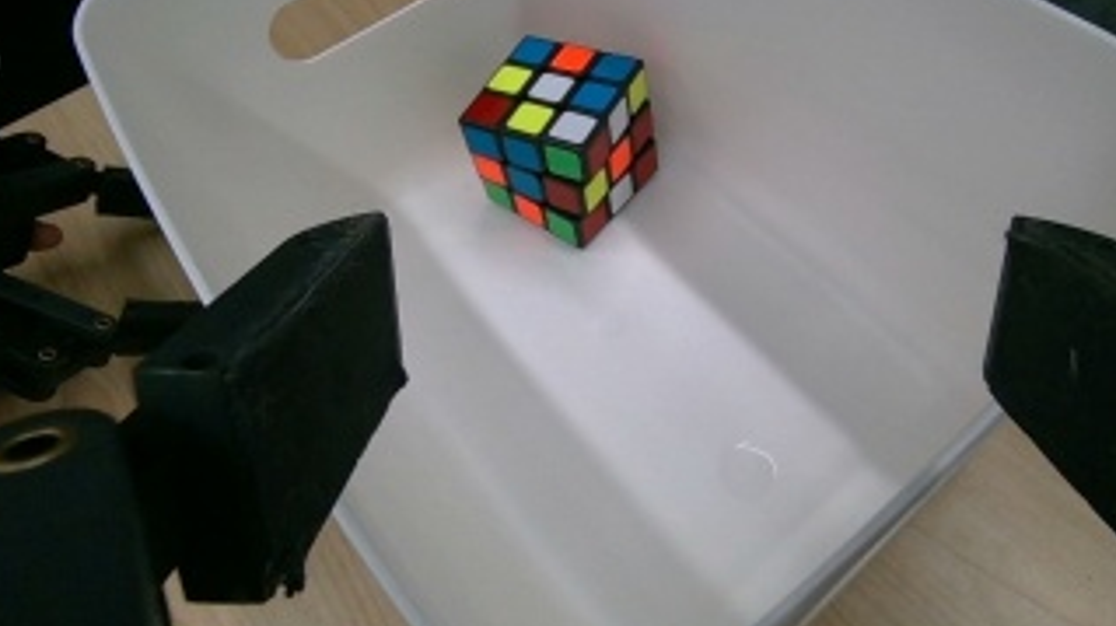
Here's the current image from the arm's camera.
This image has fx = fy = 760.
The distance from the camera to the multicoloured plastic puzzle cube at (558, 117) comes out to 29.3 cm.
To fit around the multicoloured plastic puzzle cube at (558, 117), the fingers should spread 7.8 cm.
